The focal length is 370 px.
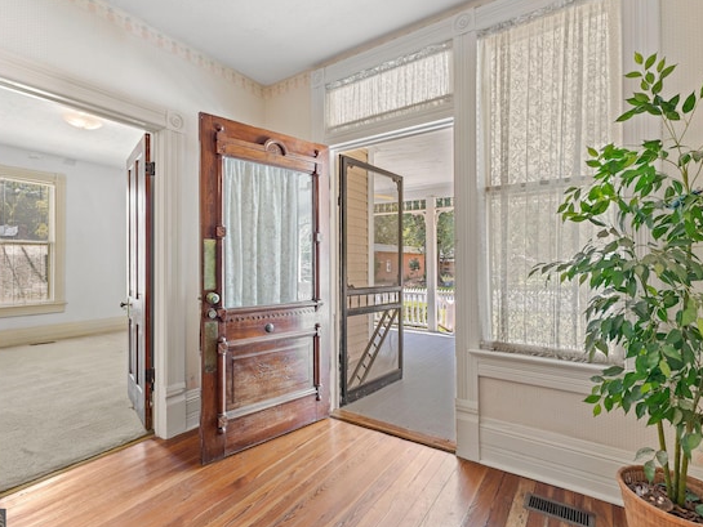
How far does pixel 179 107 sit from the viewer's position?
2.74 m

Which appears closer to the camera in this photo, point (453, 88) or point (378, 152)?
point (453, 88)

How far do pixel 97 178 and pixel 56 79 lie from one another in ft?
16.7

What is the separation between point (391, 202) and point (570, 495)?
429 cm

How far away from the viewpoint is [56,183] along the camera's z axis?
5.73 m

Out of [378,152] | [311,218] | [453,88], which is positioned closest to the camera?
[453,88]

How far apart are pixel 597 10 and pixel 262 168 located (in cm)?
219

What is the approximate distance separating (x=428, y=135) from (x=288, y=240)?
2.78 m

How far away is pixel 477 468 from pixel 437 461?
24 cm

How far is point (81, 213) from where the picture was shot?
239 inches

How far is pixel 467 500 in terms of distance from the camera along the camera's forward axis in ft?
6.51

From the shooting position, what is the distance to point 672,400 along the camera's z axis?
1.39 metres

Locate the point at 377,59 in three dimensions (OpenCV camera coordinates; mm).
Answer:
(189, -1544, 2770)

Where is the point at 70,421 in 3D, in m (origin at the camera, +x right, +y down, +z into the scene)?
(-2.23, 1.25, 2.82)

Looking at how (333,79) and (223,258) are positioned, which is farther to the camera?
(333,79)

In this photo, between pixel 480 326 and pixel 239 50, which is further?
pixel 239 50

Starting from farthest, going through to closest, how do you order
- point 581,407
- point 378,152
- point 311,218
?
1. point 378,152
2. point 311,218
3. point 581,407

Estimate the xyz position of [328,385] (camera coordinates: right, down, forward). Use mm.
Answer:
(-200, 1016, 3049)

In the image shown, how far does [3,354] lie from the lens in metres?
4.73

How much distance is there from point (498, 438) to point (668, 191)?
163 centimetres

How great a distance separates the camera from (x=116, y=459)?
2.34 m

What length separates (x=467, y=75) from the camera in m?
2.38

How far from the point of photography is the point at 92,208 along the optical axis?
244 inches
